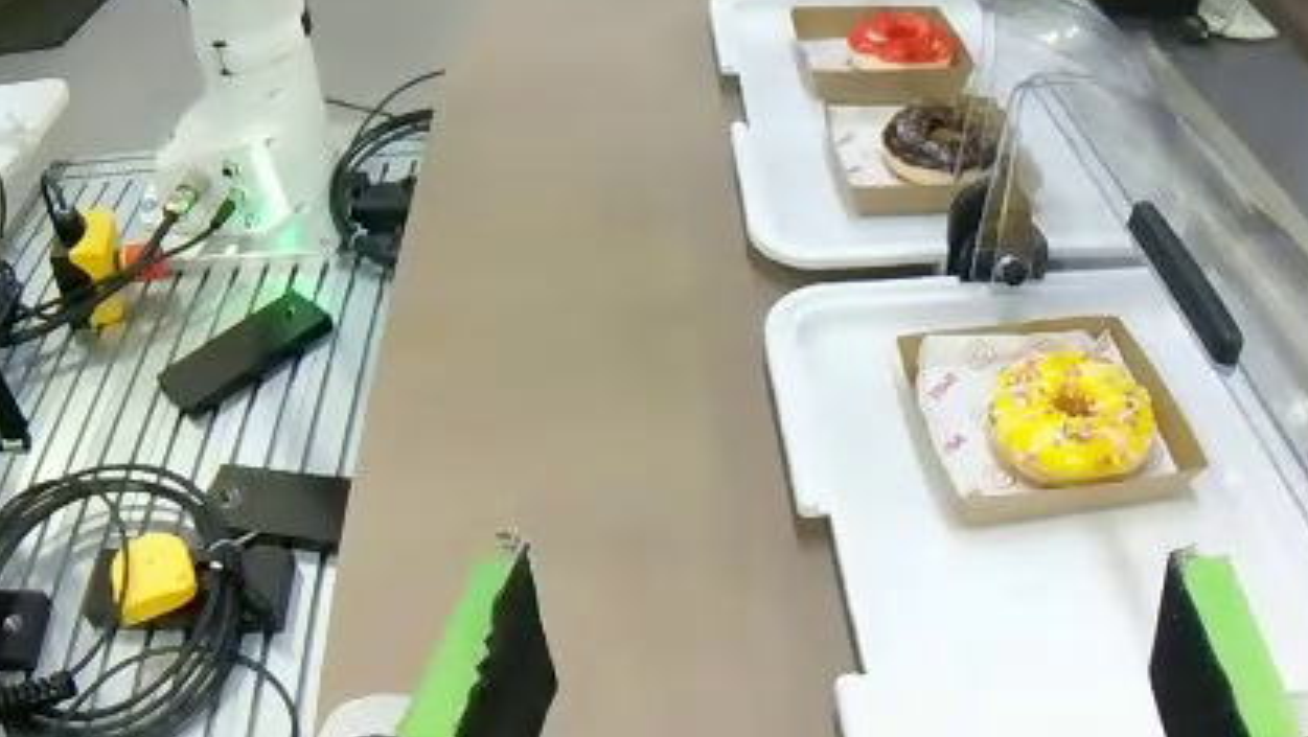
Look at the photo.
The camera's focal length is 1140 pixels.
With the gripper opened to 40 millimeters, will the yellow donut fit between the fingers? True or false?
false
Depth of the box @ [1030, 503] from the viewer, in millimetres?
It's 575 millimeters away.
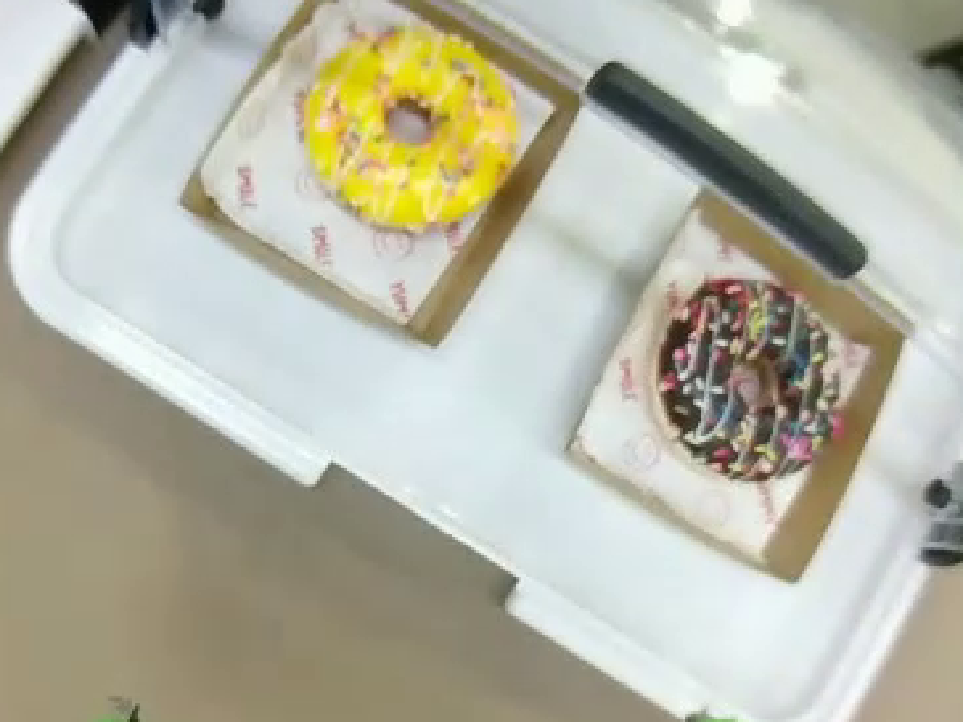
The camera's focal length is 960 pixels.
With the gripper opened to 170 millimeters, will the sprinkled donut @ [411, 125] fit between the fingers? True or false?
true
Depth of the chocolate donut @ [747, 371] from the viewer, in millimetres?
It's 417 millimeters away.
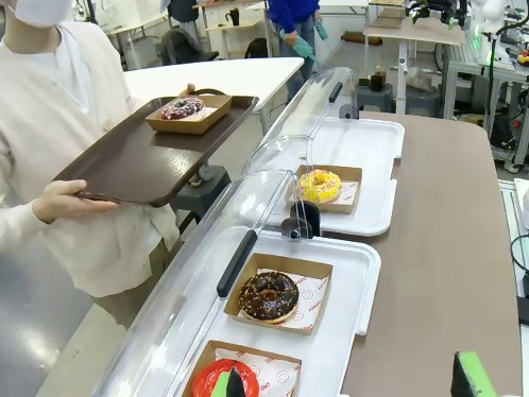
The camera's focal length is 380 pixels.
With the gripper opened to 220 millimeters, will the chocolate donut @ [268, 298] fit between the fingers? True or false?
true
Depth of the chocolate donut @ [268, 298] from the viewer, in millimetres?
It's 584 millimeters away.
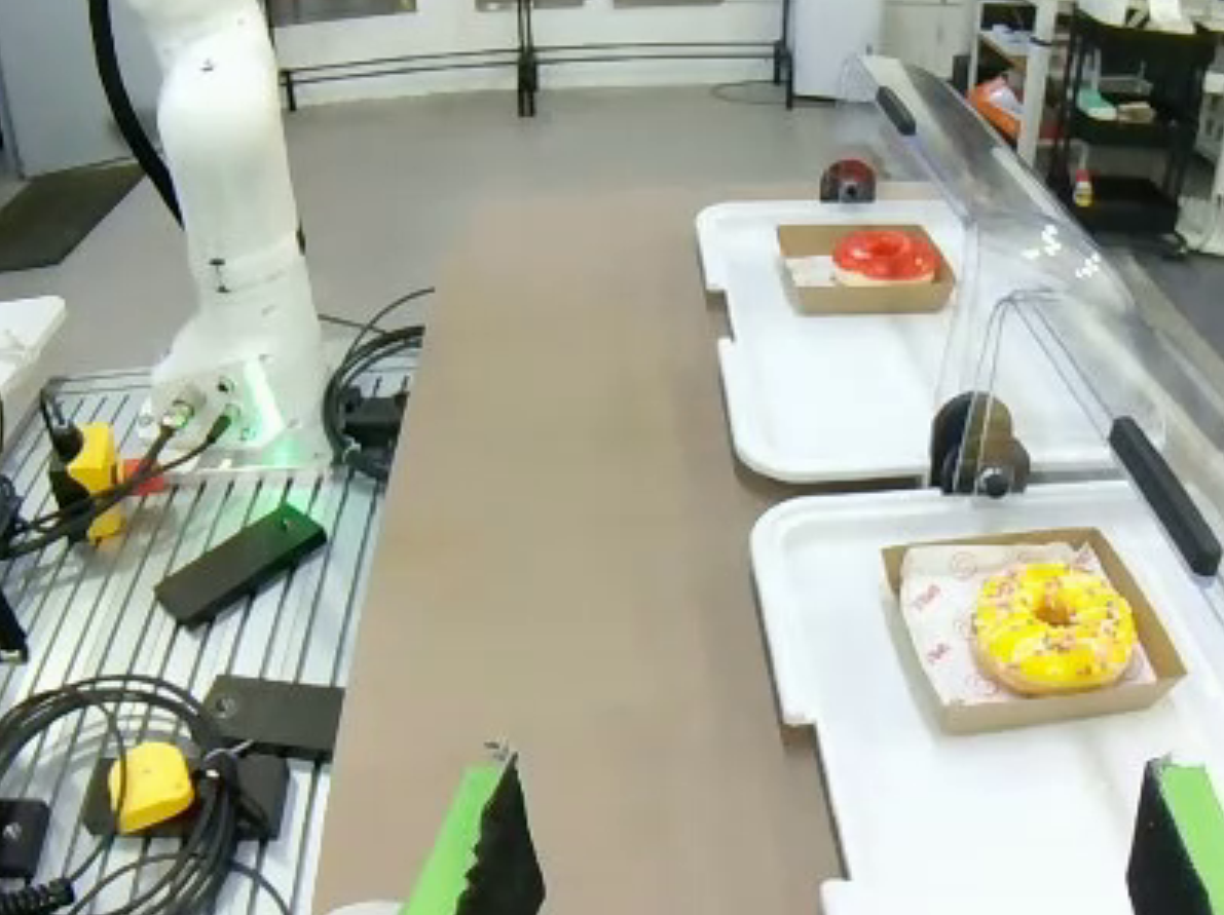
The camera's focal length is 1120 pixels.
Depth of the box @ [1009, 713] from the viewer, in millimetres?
It's 574 millimeters away.
